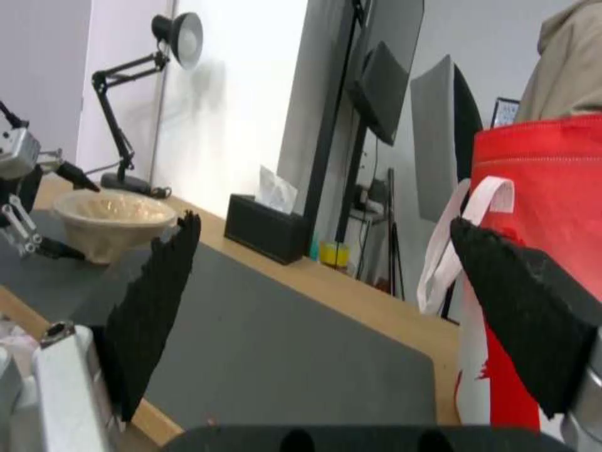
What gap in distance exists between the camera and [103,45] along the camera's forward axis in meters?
1.213

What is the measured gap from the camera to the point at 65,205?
0.496 m

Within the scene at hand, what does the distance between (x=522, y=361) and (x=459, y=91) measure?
174.6 centimetres

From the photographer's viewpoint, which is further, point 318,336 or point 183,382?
point 318,336

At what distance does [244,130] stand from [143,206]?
0.478 m

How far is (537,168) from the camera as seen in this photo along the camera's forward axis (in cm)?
23.2

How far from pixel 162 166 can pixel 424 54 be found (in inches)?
102.84

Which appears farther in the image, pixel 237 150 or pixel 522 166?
pixel 237 150

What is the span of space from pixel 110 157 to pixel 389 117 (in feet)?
3.926

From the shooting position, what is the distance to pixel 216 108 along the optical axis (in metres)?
1.064

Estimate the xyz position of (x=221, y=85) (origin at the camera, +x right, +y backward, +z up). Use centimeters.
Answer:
(-28.5, -105.1, 36.6)

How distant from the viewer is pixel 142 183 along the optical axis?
1040 mm

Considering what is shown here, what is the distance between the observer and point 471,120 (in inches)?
64.29

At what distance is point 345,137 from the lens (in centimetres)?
142.0

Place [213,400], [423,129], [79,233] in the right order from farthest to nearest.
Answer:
[423,129] > [79,233] > [213,400]

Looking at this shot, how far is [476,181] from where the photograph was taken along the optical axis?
291mm

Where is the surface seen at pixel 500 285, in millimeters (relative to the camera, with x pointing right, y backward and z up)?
(65, -99, -15)

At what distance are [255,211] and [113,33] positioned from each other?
903 millimetres

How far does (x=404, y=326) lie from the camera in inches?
25.33

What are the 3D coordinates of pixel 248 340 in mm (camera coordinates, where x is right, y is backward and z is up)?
(-79, -436, -123)

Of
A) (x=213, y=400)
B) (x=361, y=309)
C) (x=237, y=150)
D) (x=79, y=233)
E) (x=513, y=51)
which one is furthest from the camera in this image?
(x=513, y=51)

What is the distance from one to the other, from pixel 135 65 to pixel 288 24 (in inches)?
21.13
